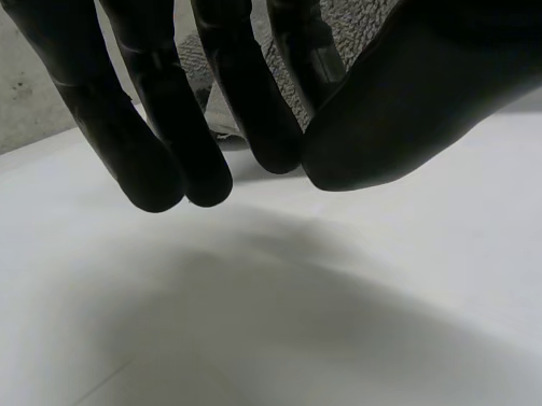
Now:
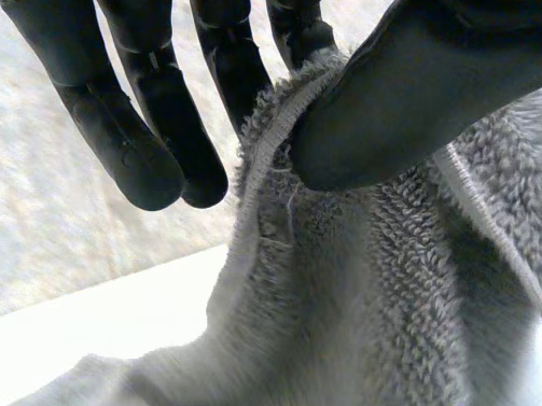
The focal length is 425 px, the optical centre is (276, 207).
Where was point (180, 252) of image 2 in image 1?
out of view
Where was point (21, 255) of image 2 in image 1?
out of view
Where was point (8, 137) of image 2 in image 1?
out of view
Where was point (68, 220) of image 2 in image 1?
out of view
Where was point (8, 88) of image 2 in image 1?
out of view
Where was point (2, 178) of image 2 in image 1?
out of view
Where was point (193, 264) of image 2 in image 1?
out of view
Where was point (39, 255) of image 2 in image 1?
out of view
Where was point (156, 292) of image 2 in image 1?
out of view
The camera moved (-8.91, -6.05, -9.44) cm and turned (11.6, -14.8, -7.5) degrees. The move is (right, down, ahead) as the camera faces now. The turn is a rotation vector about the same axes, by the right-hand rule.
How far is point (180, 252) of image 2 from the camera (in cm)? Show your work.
Same point in image 1: out of view, so can't triangulate
Depth by eye ≈ 71.1 cm
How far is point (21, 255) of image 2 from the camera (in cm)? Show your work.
Same point in image 1: out of view, so can't triangulate
Depth by eye ≈ 59.1 cm
